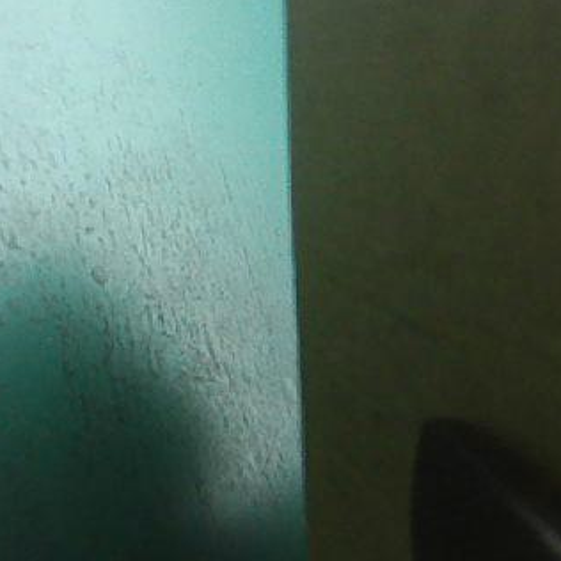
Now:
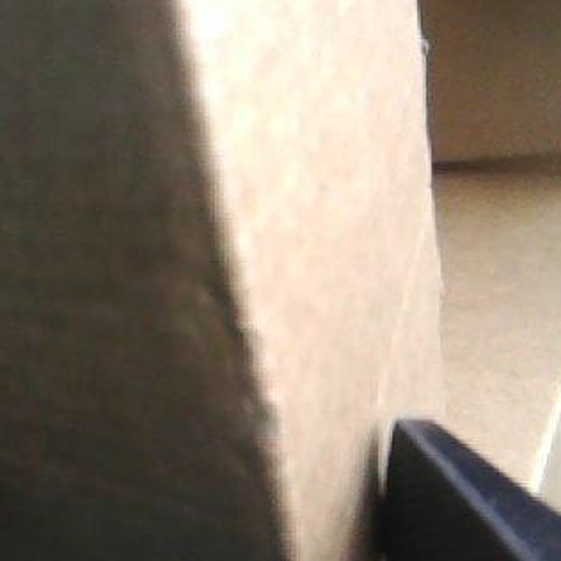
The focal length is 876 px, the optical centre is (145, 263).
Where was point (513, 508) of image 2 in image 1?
on the gripper
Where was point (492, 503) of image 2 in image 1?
on the gripper
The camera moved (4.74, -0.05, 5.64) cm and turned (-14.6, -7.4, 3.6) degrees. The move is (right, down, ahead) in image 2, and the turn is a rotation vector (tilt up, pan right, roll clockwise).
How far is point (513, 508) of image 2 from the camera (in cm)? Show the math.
Same point in image 1: it moves with the camera, so can't triangulate
Depth ~ 9.1 cm
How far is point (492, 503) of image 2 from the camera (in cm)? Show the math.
Same point in image 1: it moves with the camera, so can't triangulate
Depth ~ 9.2 cm
